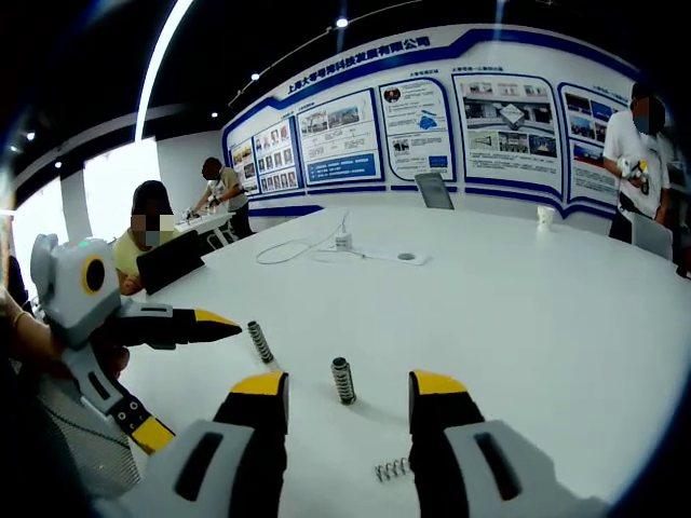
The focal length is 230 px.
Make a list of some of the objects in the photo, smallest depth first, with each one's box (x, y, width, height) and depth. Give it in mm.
- metal spring: [331, 357, 25, 48], 171 mm
- metal spring: [247, 321, 27, 43], 233 mm
- black laptop: [137, 231, 67, 64], 498 mm
- white charger: [335, 232, 17, 19], 563 mm
- mesh office chair: [415, 173, 40, 36], 1294 mm

